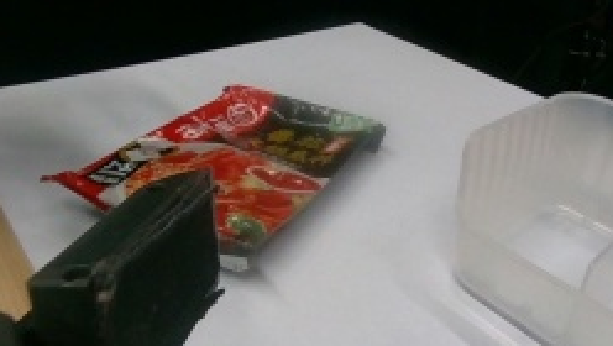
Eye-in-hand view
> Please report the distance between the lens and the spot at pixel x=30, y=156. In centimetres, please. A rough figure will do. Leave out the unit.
45
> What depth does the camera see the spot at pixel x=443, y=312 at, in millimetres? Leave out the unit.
302
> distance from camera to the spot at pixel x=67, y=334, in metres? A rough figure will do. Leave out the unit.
0.07
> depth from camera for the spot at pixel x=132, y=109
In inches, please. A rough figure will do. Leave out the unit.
21
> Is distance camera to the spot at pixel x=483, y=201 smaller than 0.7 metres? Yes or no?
Yes
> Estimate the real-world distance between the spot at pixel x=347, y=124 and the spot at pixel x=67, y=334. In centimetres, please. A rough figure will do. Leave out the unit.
38
